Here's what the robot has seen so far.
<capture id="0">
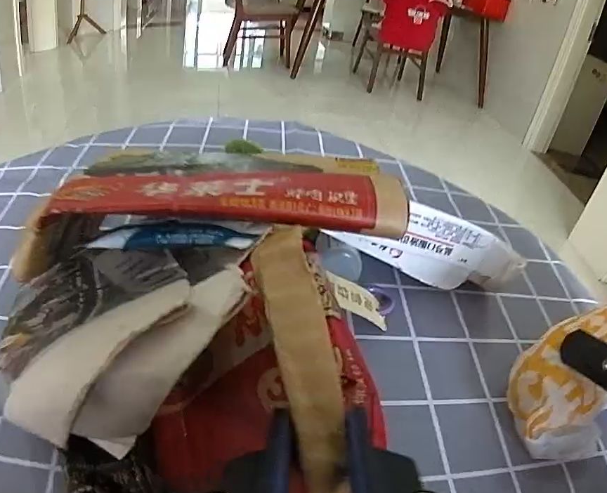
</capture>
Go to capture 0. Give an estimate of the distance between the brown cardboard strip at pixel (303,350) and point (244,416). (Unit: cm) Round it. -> 3 centimeters.
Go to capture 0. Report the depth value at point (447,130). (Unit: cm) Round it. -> 235 centimeters.
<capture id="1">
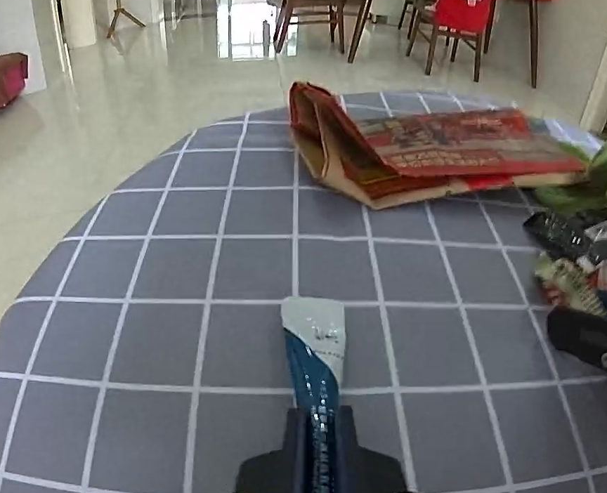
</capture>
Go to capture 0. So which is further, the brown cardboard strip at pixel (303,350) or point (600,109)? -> Point (600,109).
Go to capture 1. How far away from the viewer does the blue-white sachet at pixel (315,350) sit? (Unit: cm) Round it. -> 13 centimeters.
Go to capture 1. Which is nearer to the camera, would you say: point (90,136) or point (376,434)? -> Point (376,434).
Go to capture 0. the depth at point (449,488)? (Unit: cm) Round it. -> 14 centimeters.
